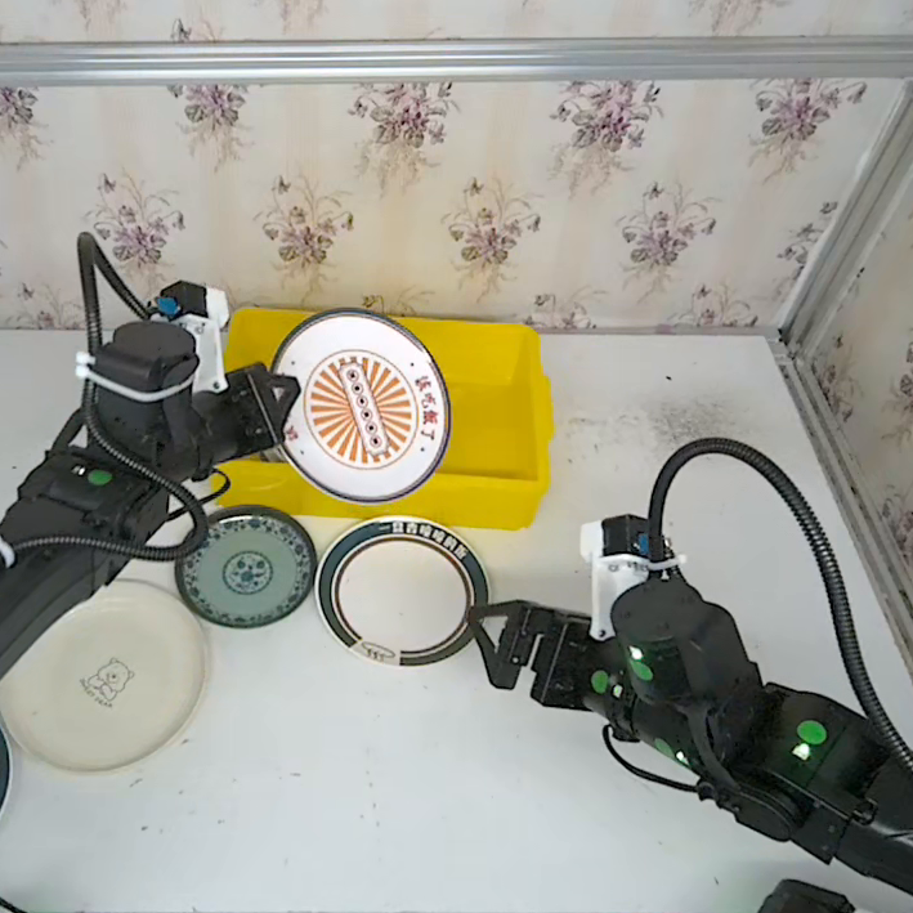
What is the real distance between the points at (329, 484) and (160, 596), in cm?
26.3
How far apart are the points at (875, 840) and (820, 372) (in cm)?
89.5
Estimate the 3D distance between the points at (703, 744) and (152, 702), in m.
0.530
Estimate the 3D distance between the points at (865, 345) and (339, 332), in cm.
73.6
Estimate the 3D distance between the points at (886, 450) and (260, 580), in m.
0.760
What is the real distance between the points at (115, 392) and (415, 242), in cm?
66.1
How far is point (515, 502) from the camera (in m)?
1.041
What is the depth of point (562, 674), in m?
0.670
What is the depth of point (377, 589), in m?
0.985
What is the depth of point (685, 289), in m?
1.254
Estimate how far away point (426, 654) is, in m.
0.935
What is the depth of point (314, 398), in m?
0.835
